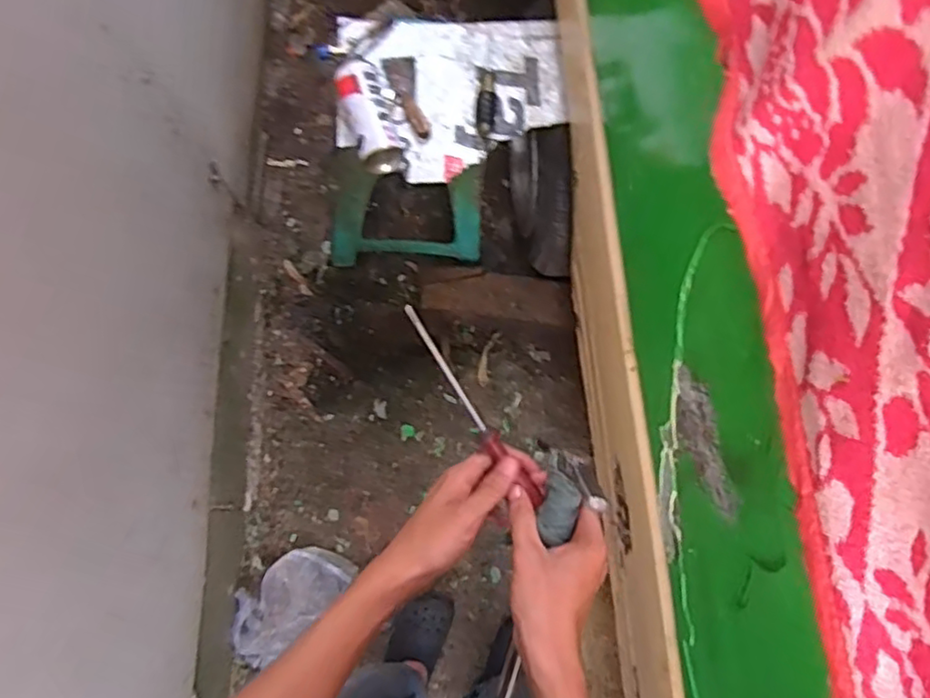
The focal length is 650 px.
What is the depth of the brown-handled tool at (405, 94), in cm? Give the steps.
Edge pixels: (399, 57), (421, 139)
Real span parallel to the image plane: about 13.6 cm
Apparent span = sqrt((421 - 399)^2 + (139 - 57)^2) = 85 px
Depth = focal length * real span / apparent span = 650 * 13.6 / 85 = 104.0 cm
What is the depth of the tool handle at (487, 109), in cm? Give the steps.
Edge pixels: (489, 71), (484, 139)
Real span parallel to the image plane: about 10.9 cm
Apparent span = sqrt((489 - 484)^2 + (139 - 71)^2) = 68 px
Depth = focal length * real span / apparent span = 650 * 10.9 / 68 = 104.2 cm
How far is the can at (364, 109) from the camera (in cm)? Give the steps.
Edge pixels: (358, 58), (379, 174)
Real span parallel to the image plane: about 17.9 cm
Apparent span = sqrt((379 - 358)^2 + (174 - 58)^2) = 118 px
Depth = focal length * real span / apparent span = 650 * 17.9 / 118 = 98.6 cm
